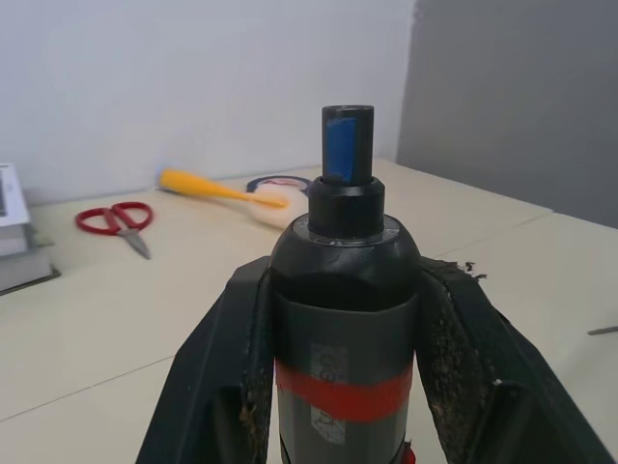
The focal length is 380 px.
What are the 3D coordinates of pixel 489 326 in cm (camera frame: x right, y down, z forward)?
(3.1, 1.6, 6.5)

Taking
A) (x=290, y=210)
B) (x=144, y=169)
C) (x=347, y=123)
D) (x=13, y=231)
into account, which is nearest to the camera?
(x=347, y=123)

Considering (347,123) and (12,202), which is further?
(12,202)

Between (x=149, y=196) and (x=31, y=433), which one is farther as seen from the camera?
(x=149, y=196)

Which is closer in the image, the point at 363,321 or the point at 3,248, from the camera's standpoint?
the point at 363,321

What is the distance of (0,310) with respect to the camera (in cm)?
29.7

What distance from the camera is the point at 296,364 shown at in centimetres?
8.3

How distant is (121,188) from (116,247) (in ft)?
0.65

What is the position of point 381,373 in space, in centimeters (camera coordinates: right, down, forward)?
(1.5, 2.9, 8.0)

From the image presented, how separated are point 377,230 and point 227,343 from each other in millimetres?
38

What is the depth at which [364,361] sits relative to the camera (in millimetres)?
77

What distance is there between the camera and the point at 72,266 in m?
0.36

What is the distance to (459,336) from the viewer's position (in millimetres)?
66

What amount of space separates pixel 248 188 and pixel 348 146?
541mm

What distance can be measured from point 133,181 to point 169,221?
152 mm

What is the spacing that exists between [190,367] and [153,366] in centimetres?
21.5

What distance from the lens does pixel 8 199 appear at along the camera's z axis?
344mm

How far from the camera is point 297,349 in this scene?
8.1 centimetres

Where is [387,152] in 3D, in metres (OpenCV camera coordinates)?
(0.185, -0.193, 0.899)

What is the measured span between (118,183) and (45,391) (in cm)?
39.7

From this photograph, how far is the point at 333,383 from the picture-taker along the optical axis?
0.08 metres

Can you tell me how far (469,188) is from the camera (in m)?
0.69

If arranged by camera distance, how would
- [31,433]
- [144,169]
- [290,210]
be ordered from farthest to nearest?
[144,169]
[290,210]
[31,433]
